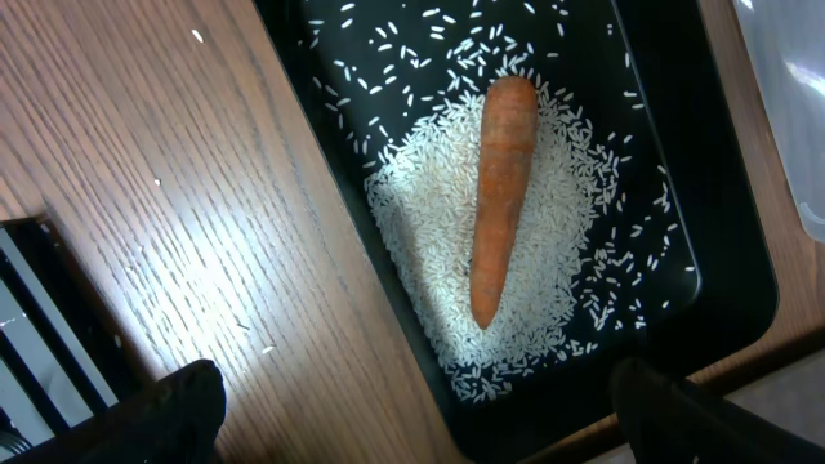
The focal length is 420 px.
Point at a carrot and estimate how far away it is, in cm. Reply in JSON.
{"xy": [511, 108], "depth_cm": 20.0}
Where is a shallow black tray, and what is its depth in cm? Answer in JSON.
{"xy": [719, 317], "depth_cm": 24.1}
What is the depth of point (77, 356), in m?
0.199
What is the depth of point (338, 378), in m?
0.236
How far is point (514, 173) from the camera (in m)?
0.207
